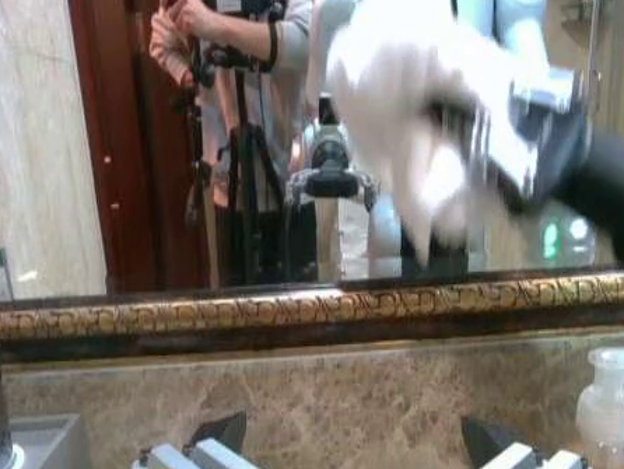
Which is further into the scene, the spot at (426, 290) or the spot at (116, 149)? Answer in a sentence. The farther one is the spot at (116, 149).
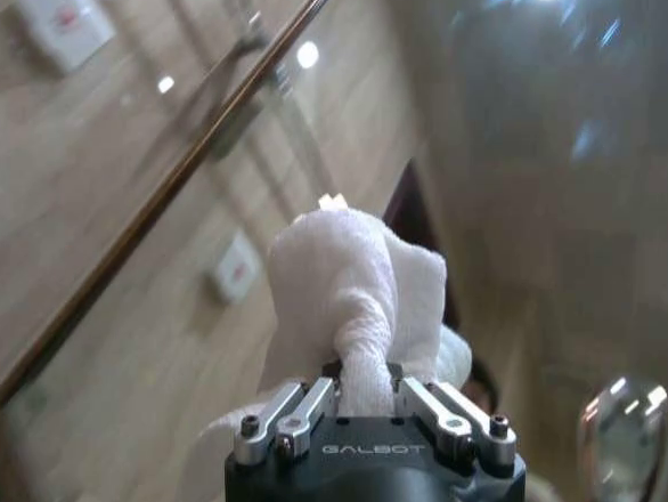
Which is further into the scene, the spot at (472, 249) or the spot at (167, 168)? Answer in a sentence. The farther one is the spot at (472, 249).
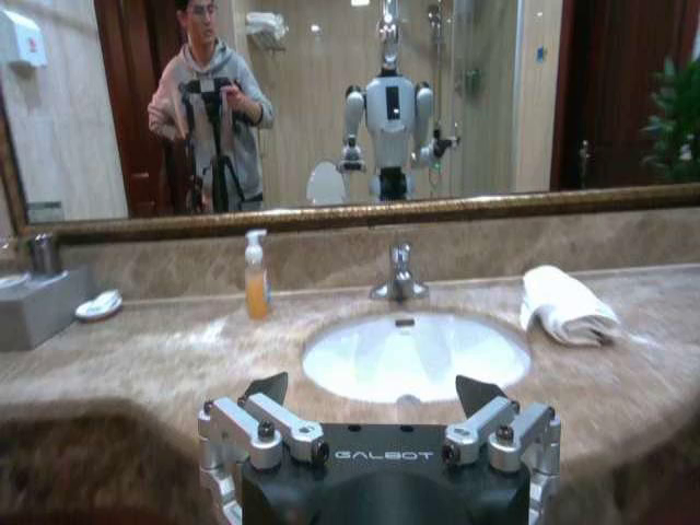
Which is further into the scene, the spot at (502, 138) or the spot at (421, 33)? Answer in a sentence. The farther one is the spot at (421, 33).
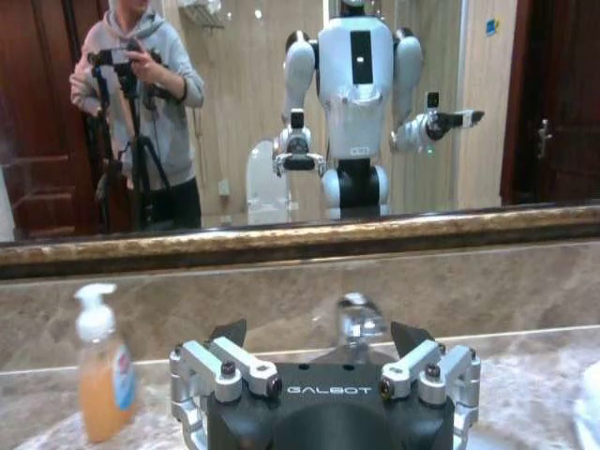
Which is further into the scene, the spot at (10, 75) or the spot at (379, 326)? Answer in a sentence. The farther one is the spot at (10, 75).
